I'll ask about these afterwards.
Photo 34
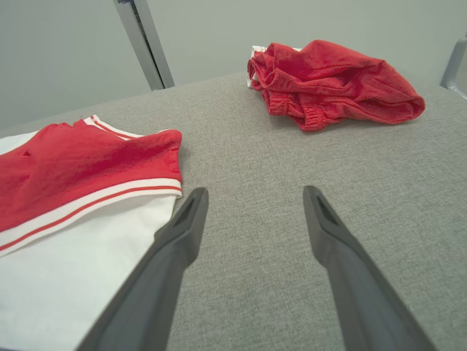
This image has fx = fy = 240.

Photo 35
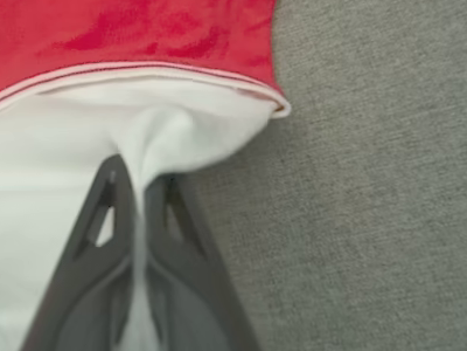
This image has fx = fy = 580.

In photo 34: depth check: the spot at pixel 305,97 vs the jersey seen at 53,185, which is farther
The spot at pixel 305,97

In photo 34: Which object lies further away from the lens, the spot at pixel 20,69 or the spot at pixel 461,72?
The spot at pixel 461,72

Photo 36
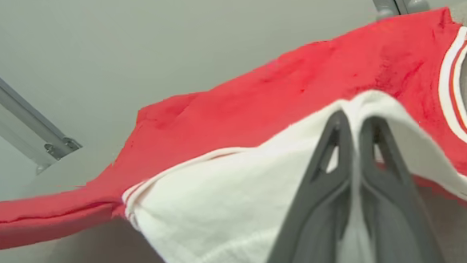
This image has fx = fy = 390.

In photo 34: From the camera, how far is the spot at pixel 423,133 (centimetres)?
22.6 centimeters

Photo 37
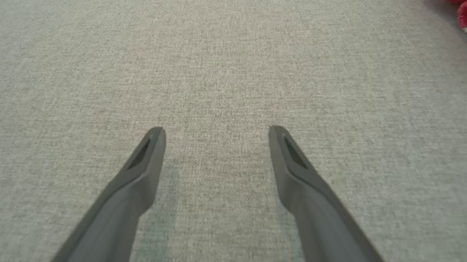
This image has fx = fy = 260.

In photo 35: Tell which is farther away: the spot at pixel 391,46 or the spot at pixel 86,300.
The spot at pixel 391,46

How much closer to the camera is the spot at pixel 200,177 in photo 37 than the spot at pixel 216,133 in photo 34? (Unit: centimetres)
15.7 centimeters

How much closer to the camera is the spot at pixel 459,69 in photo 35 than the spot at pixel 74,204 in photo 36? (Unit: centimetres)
11.3 centimeters

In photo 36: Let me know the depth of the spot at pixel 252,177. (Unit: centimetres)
13.6 centimeters

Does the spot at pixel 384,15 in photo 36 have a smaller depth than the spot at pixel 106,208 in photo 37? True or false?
False

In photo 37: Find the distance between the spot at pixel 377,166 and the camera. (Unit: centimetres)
11.6 centimeters

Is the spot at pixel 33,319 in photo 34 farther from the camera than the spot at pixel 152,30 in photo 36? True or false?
False

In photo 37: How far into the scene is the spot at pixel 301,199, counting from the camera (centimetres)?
8.1 centimeters

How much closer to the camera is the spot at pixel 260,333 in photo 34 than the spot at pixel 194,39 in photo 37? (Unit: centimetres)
3.2 centimeters

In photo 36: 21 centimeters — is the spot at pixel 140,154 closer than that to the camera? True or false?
False

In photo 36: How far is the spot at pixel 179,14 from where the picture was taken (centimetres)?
88.0 centimeters

